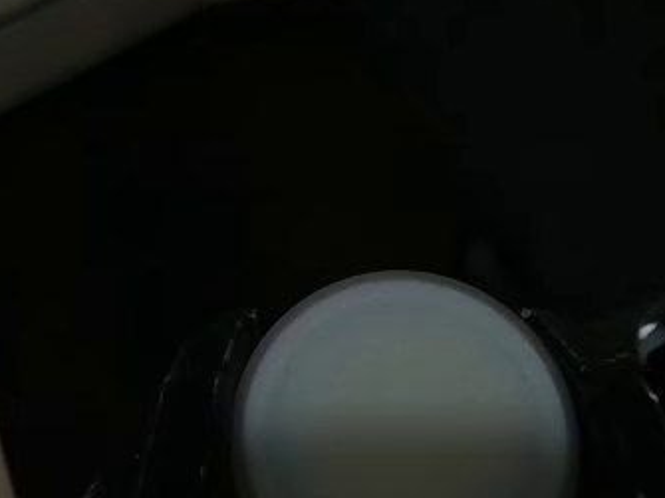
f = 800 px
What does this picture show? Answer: A very dark close-up view shows a pale, round, smooth object at the bottom with black parts on either side of it.
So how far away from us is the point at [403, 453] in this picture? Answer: Looking through the camera, the point at [403, 453] is about 0.079 metres away.
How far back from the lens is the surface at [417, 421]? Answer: The surface at [417, 421] has a depth from the camera of 0.080 metres.
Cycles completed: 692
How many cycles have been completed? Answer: 692 cycles
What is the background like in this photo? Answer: Almost completely black
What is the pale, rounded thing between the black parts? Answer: It is a smooth, greyish-white round object, but it's too dark and close to tell exactly what it is.
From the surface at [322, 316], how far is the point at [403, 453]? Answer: Measured in 3D, the distance from the surface at [322, 316] to the point at [403, 453] is 0.016 metres.
